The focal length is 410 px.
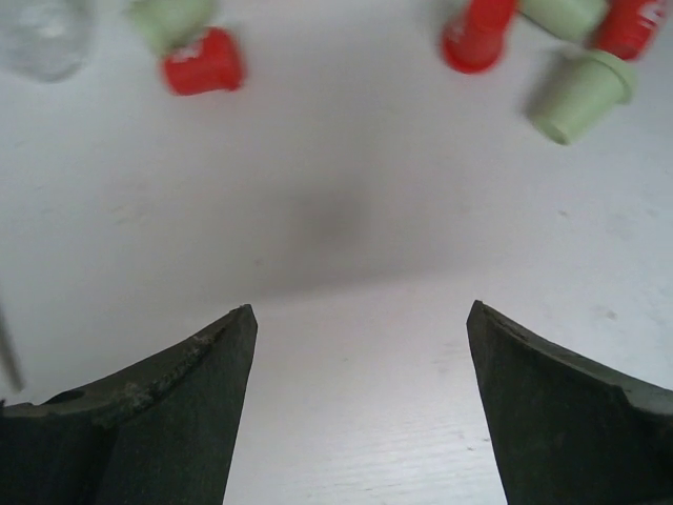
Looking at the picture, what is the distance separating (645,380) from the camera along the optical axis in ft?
0.740

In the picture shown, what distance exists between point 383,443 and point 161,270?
6.76 inches

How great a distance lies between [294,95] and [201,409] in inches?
8.19

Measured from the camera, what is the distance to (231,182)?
0.839 ft

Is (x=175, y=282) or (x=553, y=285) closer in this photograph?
(x=553, y=285)

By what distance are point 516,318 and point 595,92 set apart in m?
0.133

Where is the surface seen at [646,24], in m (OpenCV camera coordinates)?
(0.159, -0.118, 0.210)

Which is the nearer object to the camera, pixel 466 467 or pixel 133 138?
pixel 466 467

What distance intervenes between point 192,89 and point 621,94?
0.812 ft

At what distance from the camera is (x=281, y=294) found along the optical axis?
0.250m

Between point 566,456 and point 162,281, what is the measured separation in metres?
0.238

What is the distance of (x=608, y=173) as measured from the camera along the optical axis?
232 mm

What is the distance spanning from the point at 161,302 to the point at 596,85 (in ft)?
0.932

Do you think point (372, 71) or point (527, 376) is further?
point (372, 71)

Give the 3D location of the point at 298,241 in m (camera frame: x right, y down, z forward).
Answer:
(-0.024, -0.008, 0.250)

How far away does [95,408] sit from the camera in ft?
0.200

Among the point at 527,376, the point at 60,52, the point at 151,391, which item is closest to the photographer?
the point at 151,391

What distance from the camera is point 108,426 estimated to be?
0.196ft

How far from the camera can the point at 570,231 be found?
23.3 centimetres

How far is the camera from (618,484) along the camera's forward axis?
0.209 ft

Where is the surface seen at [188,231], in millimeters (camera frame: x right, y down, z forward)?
(-93, -14, 258)

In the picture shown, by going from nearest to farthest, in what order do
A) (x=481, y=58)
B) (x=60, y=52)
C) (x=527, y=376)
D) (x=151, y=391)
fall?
1. (x=151, y=391)
2. (x=527, y=376)
3. (x=481, y=58)
4. (x=60, y=52)

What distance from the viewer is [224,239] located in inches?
10.04
